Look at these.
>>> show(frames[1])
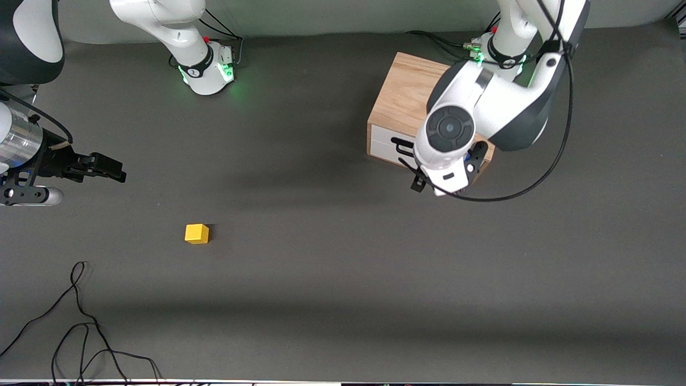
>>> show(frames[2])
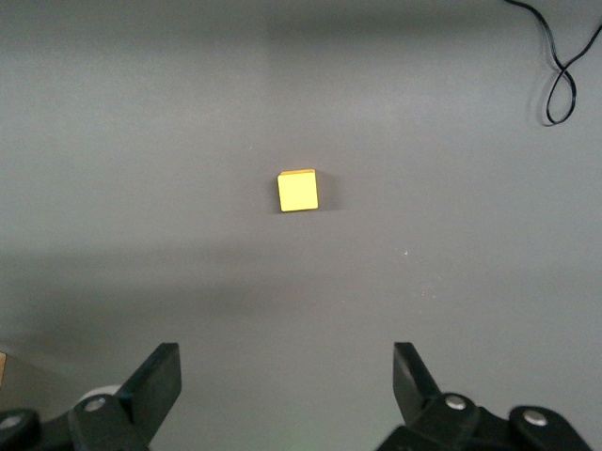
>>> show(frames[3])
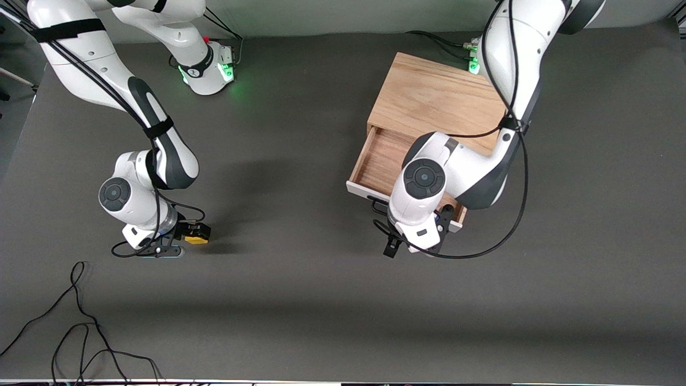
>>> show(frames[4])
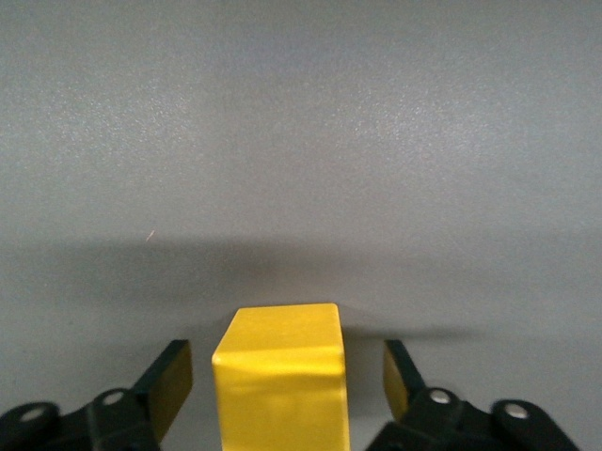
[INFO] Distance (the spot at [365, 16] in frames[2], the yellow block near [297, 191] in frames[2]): 25 cm.
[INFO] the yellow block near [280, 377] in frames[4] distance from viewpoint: 13 cm.
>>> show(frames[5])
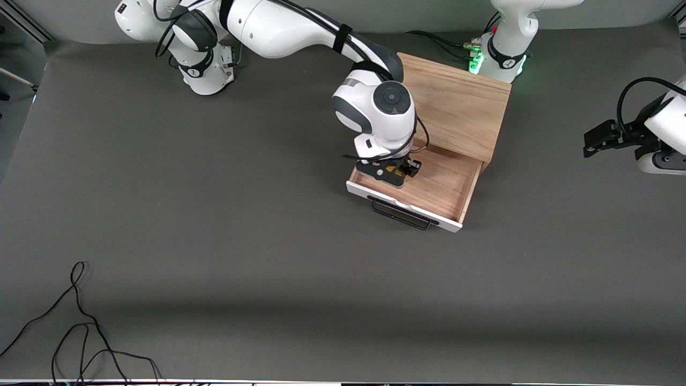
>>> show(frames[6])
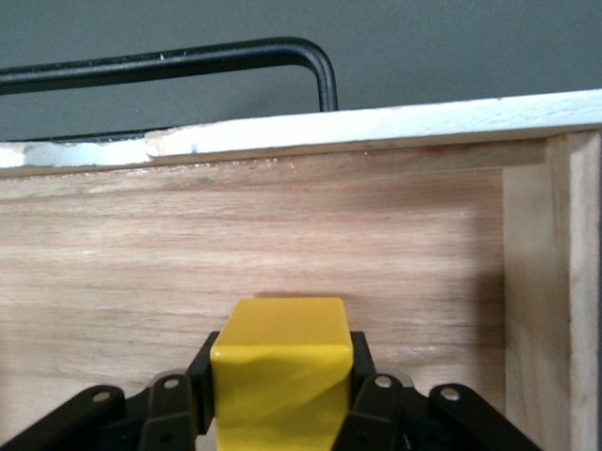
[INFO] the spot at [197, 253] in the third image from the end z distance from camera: 18 cm.
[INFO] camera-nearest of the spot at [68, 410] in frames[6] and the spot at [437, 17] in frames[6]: The spot at [68, 410] in frames[6].
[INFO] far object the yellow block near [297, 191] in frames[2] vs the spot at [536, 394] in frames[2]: The spot at [536, 394] in frames[2].
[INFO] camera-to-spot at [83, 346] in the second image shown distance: 62 cm.
